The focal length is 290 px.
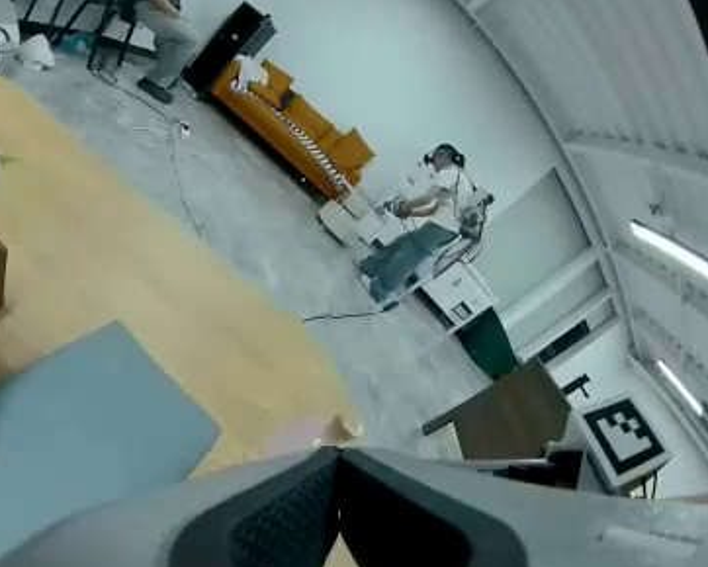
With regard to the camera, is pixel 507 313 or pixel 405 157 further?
pixel 507 313

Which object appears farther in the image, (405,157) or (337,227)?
(405,157)

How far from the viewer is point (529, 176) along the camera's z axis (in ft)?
11.573

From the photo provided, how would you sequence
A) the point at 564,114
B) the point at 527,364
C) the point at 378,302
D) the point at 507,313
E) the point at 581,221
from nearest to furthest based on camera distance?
the point at 527,364 → the point at 378,302 → the point at 564,114 → the point at 581,221 → the point at 507,313

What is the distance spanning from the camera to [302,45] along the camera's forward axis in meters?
2.781

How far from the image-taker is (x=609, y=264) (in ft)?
13.340

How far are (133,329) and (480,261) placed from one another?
4.437 m

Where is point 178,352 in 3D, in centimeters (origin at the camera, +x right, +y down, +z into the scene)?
(-19.4, 7.6, 29.0)

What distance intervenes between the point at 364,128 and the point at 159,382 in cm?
358.0

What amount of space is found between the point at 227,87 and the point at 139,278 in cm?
298.9

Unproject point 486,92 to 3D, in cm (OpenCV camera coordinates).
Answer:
(157.9, -227.9, 304.4)

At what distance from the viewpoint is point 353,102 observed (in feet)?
10.205

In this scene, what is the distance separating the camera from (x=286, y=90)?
292.8 cm

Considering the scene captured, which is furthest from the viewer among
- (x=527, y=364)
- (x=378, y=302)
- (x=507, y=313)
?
(x=507, y=313)

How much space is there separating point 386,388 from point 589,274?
4.691 meters

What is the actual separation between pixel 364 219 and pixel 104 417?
3.206 metres

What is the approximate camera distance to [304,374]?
430 mm

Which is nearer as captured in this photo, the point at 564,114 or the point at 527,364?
the point at 527,364

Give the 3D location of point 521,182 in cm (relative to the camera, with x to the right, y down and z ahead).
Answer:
(222.4, -135.4, 356.7)

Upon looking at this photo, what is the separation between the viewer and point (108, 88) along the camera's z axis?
1315mm

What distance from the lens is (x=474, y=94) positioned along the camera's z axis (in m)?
3.062

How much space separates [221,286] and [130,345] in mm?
193

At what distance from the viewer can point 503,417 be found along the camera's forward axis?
1.301 metres
